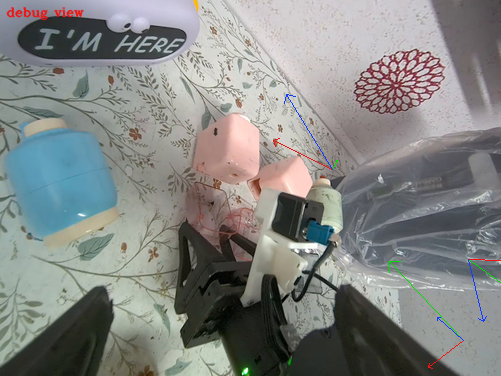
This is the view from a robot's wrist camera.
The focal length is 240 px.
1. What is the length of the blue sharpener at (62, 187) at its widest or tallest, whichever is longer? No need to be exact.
Estimated 3 inches.
